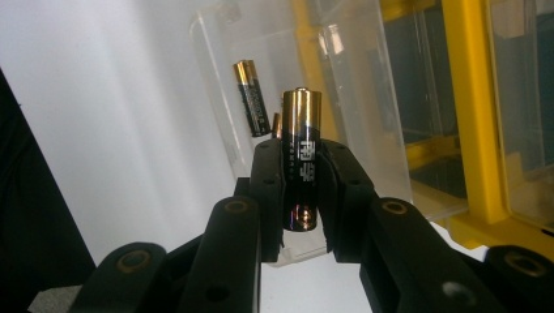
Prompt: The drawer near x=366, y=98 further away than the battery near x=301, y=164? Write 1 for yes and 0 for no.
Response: 1

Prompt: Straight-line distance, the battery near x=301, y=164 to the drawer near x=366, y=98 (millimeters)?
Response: approx 109 mm

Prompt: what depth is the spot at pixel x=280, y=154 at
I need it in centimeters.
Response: It's roughly 10.0 cm from the lens.

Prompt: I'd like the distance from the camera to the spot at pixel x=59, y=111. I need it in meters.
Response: Around 0.280 m.

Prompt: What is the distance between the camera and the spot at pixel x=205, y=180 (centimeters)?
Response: It's about 31.9 cm away.

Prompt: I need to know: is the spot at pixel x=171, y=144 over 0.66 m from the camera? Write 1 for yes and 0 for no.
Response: 0

